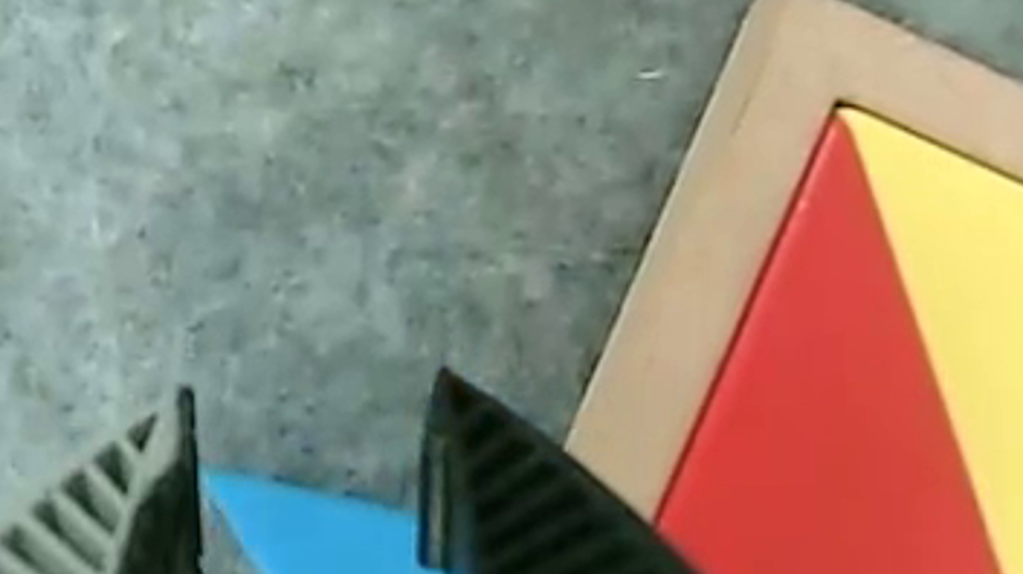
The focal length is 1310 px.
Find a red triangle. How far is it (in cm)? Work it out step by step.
Location: (821, 505)
Opposite edges: (672, 483), (938, 393)
Span in pixels = √((938 − 672)² + (483 − 393)²) = 281 px
Physical span ≈ 3.2 cm
Distance from the camera = focal length × physical span ÷ span in pixels = 1310 × 3.2 ÷ 281 = 14.9 cm
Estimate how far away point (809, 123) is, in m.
0.14
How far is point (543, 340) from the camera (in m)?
0.15
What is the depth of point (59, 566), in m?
0.10
